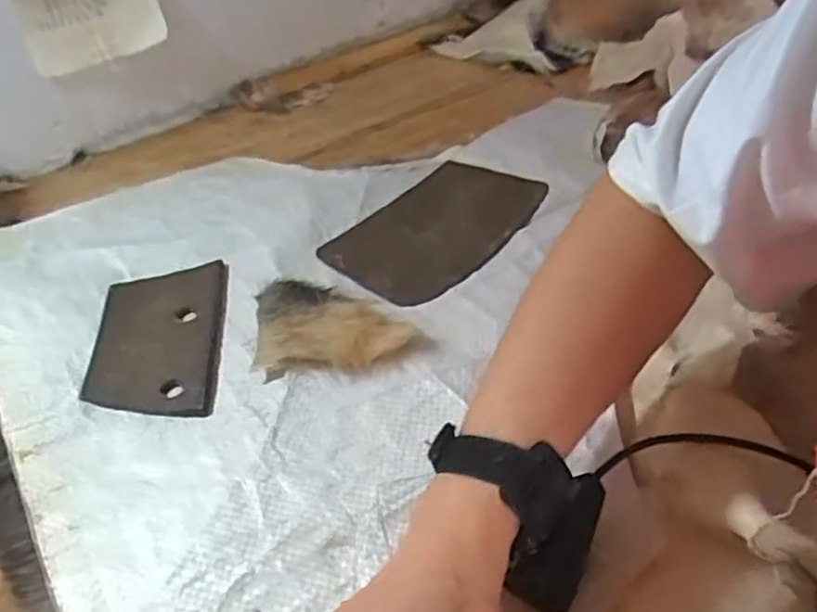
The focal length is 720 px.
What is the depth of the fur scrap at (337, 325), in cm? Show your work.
Opposite edges: (253, 356), (424, 336)
True span ≈ 12.7 cm
Apparent span = √((424 - 253)² + (356 - 336)²) = 172 px
Distance from the camera = focal length · true span / apparent span = 720 · 12.7 / 172 = 53.2 cm
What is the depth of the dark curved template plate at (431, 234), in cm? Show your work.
Opposite edges: (316, 254), (547, 184)
True span ≈ 21.4 cm
Apparent span = √((547 - 316)² + (254 - 184)²) = 241 px
Distance from the camera = focal length · true span / apparent span = 720 · 21.4 / 241 = 63.9 cm
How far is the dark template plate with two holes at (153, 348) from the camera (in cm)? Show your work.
Opposite edges: (178, 271), (178, 416)
True span ≈ 11.1 cm
Apparent span = 416 - 271 = 145 px
Distance from the camera = focal length · true span / apparent span = 720 · 11.1 / 145 = 55.1 cm
